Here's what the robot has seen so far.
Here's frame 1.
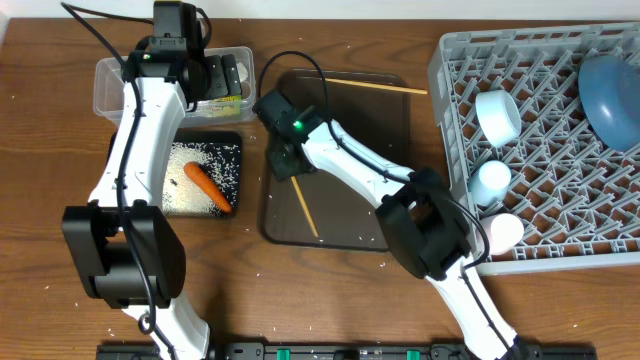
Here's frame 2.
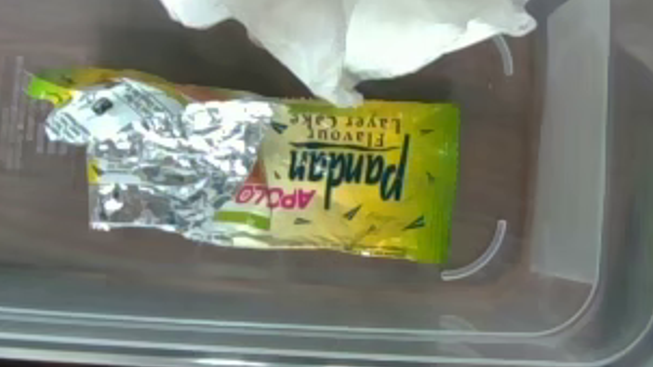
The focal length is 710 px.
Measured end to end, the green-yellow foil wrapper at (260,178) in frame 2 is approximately 4.8in.
